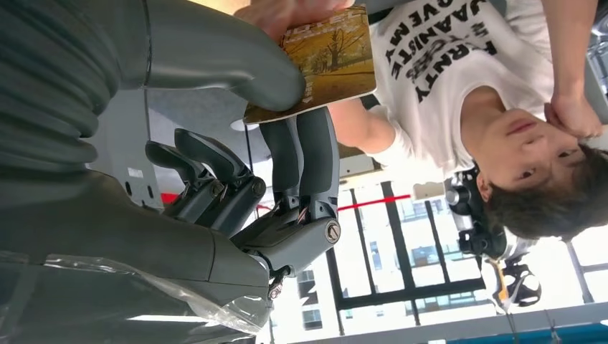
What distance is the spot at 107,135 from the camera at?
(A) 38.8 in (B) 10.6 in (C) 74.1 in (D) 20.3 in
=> A
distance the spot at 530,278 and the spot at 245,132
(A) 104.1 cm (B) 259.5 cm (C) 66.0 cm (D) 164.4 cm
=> B
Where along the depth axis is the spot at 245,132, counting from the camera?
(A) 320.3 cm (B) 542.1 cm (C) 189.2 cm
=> A
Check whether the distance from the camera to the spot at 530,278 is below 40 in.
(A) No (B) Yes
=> A
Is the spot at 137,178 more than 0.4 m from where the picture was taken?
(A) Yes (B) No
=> A
